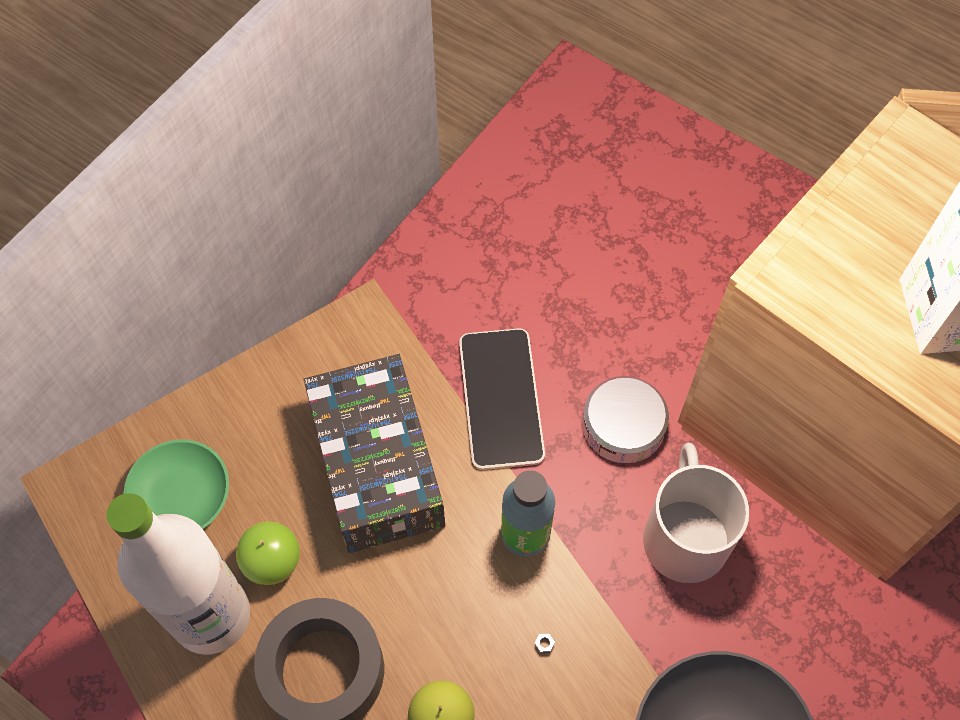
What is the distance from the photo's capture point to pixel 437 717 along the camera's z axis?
1063mm

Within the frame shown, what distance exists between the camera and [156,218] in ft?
4.372

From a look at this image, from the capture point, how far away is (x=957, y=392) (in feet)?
3.064

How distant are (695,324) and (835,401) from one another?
31.6 cm

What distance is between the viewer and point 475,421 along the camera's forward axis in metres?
1.236

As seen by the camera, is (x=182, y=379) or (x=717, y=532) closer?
(x=717, y=532)

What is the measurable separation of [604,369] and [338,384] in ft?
0.928

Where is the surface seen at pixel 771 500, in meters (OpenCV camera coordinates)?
(0.291, 0.140, 1.209)

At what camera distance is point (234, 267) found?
1.544m

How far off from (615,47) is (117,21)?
956mm

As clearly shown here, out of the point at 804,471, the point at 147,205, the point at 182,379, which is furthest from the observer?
the point at 182,379

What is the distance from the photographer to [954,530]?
1.195 metres

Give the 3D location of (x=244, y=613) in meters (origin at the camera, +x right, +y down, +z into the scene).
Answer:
(-0.220, 0.237, 1.134)

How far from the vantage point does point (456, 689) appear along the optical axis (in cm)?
108.2

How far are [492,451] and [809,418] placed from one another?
327 millimetres

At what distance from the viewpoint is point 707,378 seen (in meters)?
1.123

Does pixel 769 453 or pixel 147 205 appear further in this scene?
pixel 147 205

